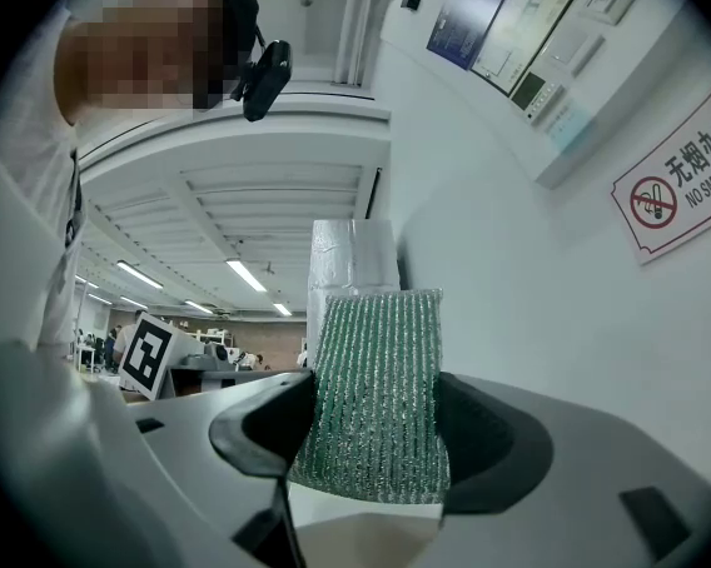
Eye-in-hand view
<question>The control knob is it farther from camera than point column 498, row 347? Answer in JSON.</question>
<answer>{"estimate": null}</answer>
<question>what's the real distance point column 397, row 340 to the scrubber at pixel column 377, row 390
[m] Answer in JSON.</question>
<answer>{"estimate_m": 0.028}</answer>
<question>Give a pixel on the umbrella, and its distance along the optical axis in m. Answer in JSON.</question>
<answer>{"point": null, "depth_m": null}</answer>
